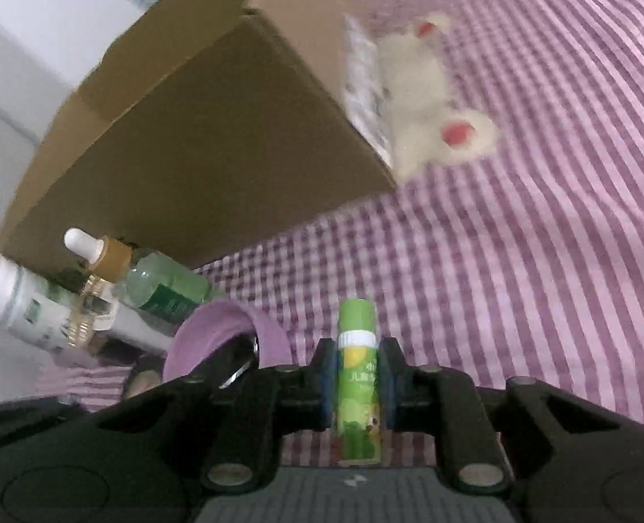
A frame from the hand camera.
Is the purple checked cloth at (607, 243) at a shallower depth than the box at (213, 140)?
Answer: yes
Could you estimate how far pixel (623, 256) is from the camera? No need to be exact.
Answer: around 14 cm
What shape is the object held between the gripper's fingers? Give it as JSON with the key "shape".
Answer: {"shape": "cylinder"}
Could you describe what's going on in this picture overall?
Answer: A black gripper is holding a small tube upright between its fingers, above a checked cloth. Behind it are an open cardboard box, a pale plush toy with reddish pads, and a cluster of small bottles and other items on the left.
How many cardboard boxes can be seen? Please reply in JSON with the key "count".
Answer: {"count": 1}
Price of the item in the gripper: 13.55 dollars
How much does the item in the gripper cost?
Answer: It costs 13.55 dollars.
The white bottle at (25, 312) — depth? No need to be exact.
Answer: around 27 cm
